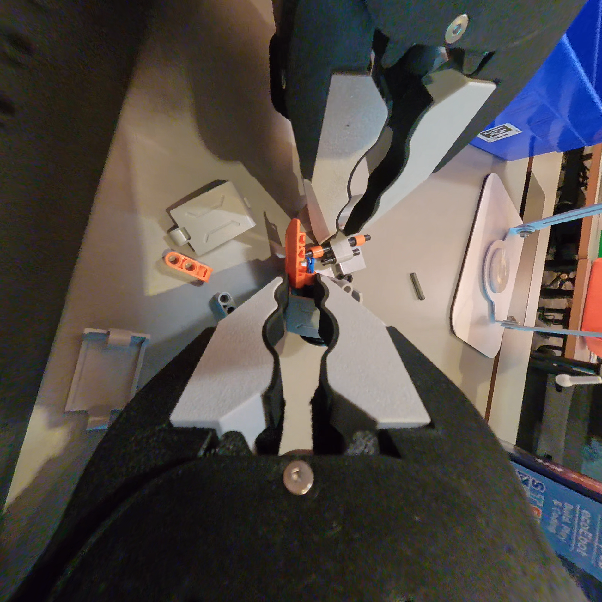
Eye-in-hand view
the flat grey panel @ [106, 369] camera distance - 0.117 m
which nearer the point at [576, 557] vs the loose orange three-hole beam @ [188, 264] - the loose orange three-hole beam @ [188, 264]
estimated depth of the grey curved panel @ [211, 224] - 0.127 m
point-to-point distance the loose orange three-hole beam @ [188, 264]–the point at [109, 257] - 0.034 m
